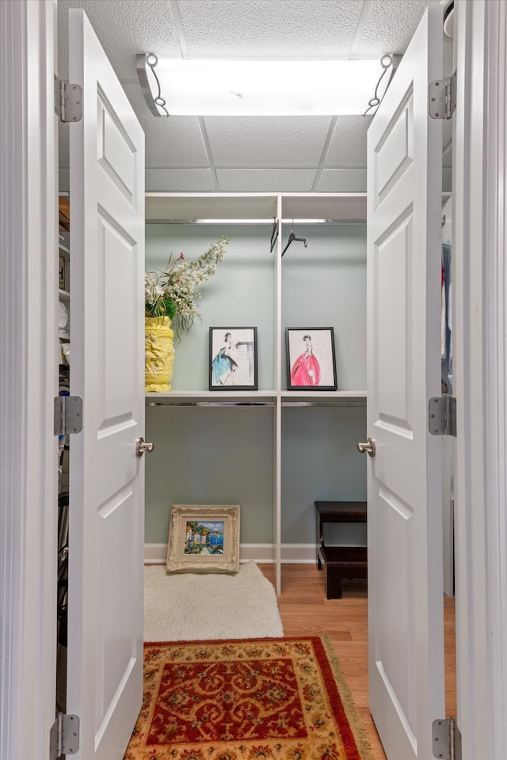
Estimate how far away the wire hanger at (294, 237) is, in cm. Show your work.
Edges: (294, 222), (281, 257)
True span ≈ 21.7 cm
Apparent span = sqrt((294 - 281)^2 + (257 - 222)^2) = 37 px
Focal length ≈ 420 px
Depth = focal length * true span / apparent span = 420 * 21.7 / 37 = 246.3 cm
